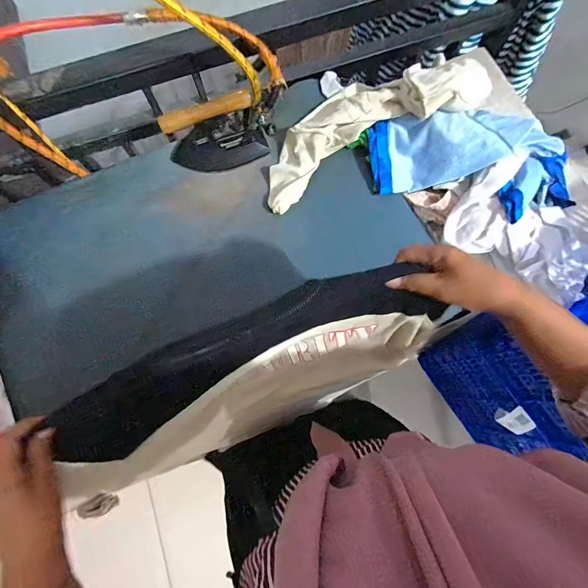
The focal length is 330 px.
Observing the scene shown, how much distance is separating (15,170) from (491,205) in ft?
3.205

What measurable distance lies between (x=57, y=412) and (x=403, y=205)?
0.612 m

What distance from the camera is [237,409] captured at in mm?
568

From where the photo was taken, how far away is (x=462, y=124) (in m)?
0.600

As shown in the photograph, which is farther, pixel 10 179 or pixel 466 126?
pixel 10 179

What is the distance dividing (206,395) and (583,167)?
214.3cm

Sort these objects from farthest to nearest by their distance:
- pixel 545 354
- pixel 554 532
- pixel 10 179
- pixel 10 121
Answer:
pixel 10 179
pixel 10 121
pixel 545 354
pixel 554 532

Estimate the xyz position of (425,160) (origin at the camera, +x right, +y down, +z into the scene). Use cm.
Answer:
(24.9, -25.2, 63.1)

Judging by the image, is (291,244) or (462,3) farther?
(462,3)

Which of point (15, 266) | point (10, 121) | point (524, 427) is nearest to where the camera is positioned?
point (10, 121)

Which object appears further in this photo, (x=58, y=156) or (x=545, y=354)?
(x=58, y=156)

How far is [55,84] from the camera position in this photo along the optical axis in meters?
0.586

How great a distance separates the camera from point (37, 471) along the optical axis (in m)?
0.316

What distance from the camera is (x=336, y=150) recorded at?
67.2 centimetres

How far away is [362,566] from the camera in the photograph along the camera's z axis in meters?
0.207

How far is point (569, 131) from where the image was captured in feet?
5.512

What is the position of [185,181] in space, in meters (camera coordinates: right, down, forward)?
(-0.218, -0.225, 0.672)

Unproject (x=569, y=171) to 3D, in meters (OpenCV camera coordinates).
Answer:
(0.605, -0.268, 0.734)

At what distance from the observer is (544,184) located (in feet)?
2.073

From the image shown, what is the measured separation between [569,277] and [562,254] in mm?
46

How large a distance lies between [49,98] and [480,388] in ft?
4.130

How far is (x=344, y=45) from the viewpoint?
1.168 m

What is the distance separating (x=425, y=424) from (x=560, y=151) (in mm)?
909
